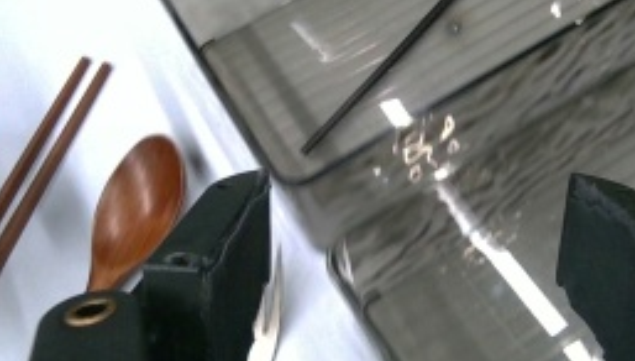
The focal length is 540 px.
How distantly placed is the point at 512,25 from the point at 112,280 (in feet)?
0.779

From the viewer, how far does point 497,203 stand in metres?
0.233

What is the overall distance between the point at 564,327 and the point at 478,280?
0.128ft

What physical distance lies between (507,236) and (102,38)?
258 millimetres

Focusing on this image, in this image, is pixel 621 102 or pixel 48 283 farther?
pixel 48 283

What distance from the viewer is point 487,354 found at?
0.699 feet

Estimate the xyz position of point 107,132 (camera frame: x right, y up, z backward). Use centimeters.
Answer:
(-11.2, 2.6, -29.8)

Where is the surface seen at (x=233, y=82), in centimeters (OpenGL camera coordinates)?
(-4.5, 5.3, -29.7)

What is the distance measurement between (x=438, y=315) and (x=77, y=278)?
167 mm

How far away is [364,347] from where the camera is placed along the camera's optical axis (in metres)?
0.223

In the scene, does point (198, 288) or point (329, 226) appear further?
point (329, 226)

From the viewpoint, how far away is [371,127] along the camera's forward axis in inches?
10.61

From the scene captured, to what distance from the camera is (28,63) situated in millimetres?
331

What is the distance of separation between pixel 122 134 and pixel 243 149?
6.9cm

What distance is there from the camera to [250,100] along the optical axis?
0.291 metres

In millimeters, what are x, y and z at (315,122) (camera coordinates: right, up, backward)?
(-1, 30, -278)

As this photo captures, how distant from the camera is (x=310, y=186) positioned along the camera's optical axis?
0.578ft

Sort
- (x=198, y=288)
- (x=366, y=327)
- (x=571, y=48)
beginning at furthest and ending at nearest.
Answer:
1. (x=571, y=48)
2. (x=366, y=327)
3. (x=198, y=288)

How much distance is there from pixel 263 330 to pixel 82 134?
0.152 m

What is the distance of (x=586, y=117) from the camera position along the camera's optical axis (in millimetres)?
198

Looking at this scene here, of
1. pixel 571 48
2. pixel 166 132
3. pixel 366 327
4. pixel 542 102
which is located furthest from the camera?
pixel 166 132

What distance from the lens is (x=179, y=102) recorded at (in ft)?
0.978
